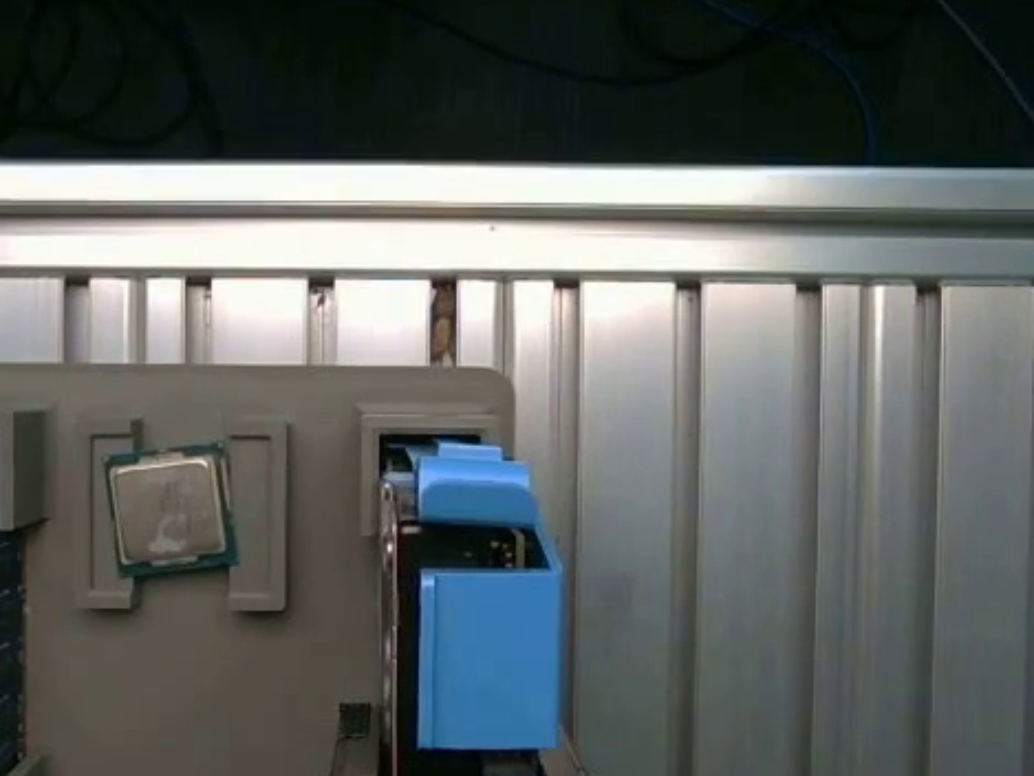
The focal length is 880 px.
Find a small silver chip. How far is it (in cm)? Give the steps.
Location: (168, 494)
Edges: (164, 452), (175, 566)
Size in the image = √((175 - 164)² + (566 - 452)²) = 115 px
Physical size ≈ 3.5 cm
Distance from the camera = focal length · physical size / size in the image = 880 · 3.5 / 115 = 26.8 cm
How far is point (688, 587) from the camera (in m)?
0.289
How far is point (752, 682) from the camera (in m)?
0.288
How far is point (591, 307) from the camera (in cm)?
28.5
